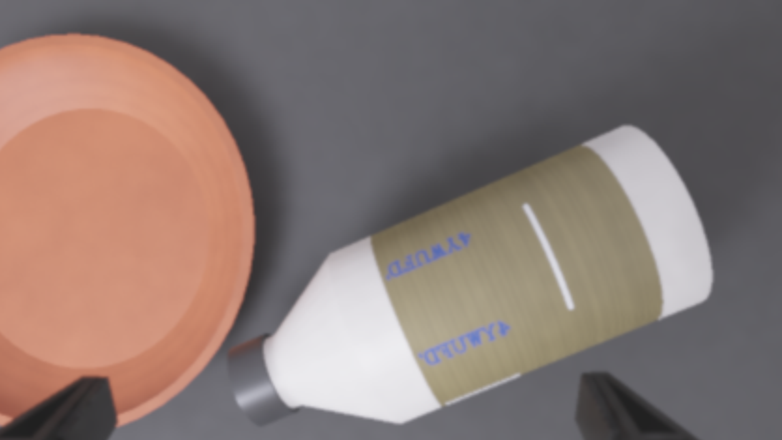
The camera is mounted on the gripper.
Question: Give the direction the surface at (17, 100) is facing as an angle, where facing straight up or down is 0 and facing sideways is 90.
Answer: 33 deg

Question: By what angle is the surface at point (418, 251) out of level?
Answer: 35 deg

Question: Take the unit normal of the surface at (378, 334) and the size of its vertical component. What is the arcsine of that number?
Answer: 89 deg

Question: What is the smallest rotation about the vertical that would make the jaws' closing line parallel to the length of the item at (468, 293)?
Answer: 22 deg

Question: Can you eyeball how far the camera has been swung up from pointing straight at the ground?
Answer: 10 deg

